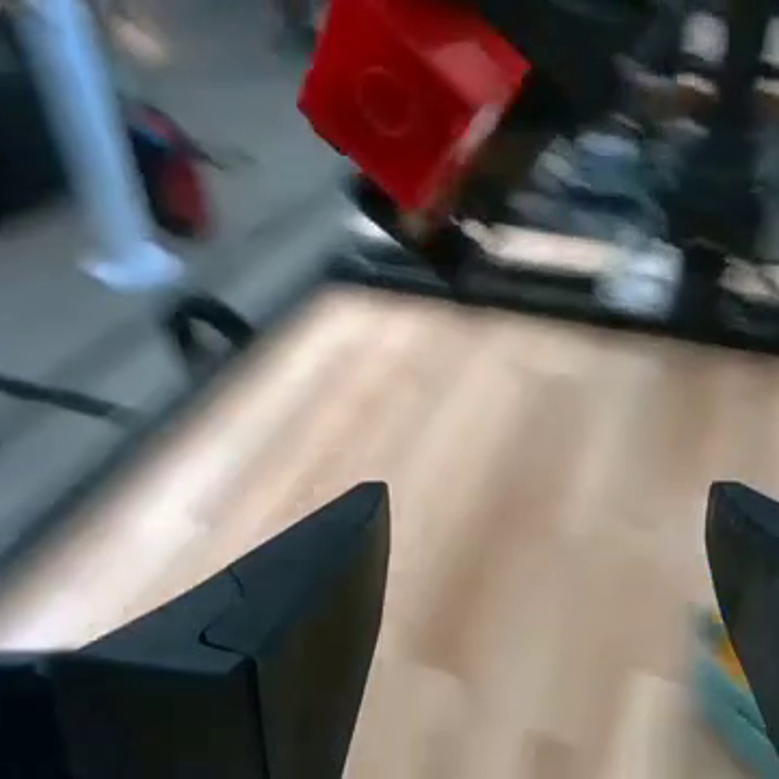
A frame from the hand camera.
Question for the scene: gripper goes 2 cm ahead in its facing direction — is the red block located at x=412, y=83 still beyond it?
yes
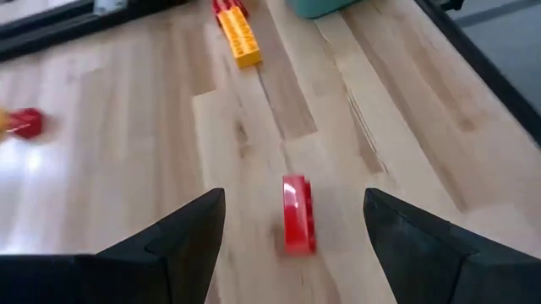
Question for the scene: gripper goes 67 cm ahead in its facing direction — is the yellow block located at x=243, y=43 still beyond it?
no
